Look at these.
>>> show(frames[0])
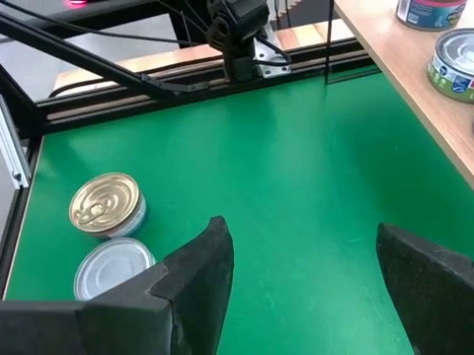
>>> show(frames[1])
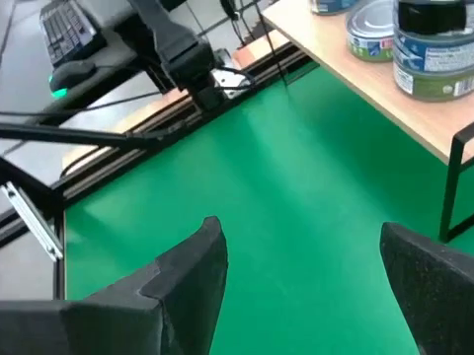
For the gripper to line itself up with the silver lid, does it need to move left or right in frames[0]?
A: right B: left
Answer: B
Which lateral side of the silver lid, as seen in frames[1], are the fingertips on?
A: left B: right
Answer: A
